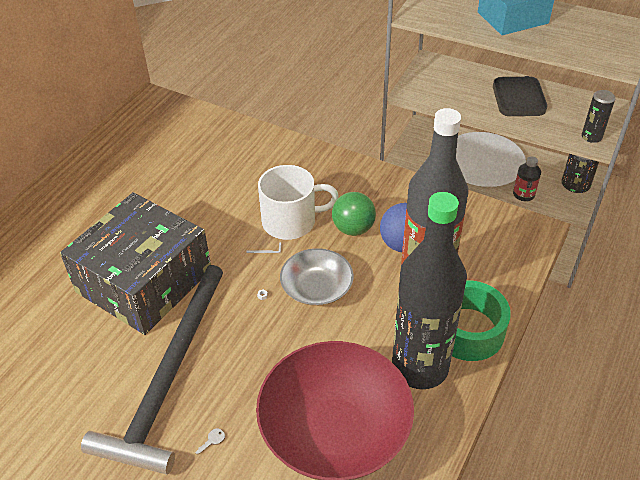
[request] Give an estimate of the distance between the key located at (x=212, y=440) and the spot at (x=302, y=127).
[reply] approximately 198.0 cm
[request] What's the range from the camera to the box located at (x=137, y=261)?
[reply] approximately 102.9 cm
[request] Find the depth of the key located at (x=212, y=440).
[reply] approximately 94.1 cm
[request] If I drew a straight line from the box located at (x=137, y=261) to the bowl located at (x=316, y=276), how long would it be?
[reply] approximately 25.6 cm
